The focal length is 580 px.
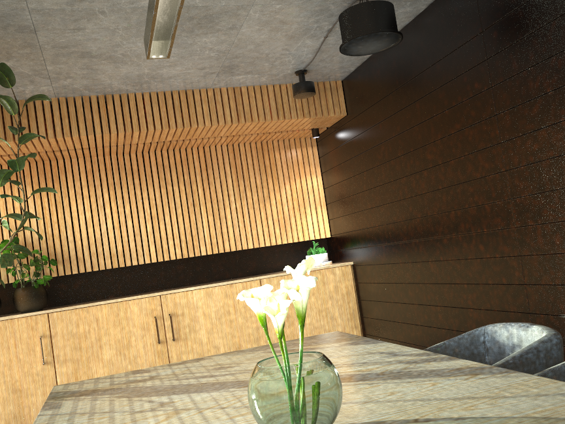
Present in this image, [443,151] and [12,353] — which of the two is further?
[12,353]

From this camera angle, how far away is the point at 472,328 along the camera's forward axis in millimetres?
5123

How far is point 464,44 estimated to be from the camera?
480 cm

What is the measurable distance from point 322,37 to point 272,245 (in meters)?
3.28

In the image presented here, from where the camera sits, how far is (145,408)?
245 centimetres

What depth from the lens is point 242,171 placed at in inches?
308

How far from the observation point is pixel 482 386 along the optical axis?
2.04 meters

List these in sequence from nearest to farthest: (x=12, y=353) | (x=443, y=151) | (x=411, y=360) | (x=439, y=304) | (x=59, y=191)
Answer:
(x=411, y=360) → (x=443, y=151) → (x=439, y=304) → (x=12, y=353) → (x=59, y=191)

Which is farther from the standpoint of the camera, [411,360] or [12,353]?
[12,353]

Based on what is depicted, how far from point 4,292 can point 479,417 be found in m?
6.63

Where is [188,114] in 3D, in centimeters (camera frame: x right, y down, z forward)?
(-108, -112, 666)

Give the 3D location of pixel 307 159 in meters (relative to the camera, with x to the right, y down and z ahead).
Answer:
(0.36, -0.74, 8.17)

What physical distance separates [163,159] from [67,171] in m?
1.19

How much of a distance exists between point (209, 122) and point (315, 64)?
135cm

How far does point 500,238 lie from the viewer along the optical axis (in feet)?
15.2

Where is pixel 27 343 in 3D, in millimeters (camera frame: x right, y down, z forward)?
(-2789, 1437, 6287)

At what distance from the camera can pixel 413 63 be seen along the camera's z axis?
555 cm

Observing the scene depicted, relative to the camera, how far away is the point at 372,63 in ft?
20.8

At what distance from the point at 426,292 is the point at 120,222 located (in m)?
3.85

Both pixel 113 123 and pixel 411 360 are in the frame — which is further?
pixel 113 123

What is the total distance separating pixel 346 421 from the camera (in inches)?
73.2

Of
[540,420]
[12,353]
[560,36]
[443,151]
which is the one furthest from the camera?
[12,353]

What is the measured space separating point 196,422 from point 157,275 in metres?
5.59
